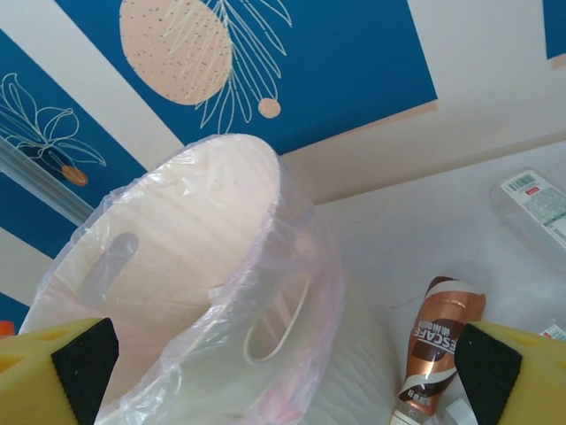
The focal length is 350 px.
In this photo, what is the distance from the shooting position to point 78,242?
35.3 cm

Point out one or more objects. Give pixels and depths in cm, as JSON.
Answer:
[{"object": "bin", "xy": [177, 230], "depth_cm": 39.7}, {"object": "brown bottle", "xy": [438, 341], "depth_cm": 34.3}]

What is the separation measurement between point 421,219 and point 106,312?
43.2cm

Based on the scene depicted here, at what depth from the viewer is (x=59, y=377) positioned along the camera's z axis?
7.3 cm

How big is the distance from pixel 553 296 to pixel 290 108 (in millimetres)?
407

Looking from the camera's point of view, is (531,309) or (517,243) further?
(517,243)

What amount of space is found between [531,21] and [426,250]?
294 mm

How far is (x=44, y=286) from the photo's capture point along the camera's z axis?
1.058 ft

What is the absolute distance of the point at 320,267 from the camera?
0.739ft

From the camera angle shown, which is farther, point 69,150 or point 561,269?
point 69,150

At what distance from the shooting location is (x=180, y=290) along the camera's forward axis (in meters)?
0.42

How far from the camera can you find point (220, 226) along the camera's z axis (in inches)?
15.65

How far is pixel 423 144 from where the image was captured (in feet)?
1.75

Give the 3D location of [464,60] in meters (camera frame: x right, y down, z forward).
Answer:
(0.231, -0.191, 0.433)

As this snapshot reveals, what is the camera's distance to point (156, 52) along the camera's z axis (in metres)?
0.51

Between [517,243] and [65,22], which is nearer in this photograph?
[517,243]

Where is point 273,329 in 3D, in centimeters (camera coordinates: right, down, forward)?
(-0.4, 7.0, 20.8)

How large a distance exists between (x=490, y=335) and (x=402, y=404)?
317 mm
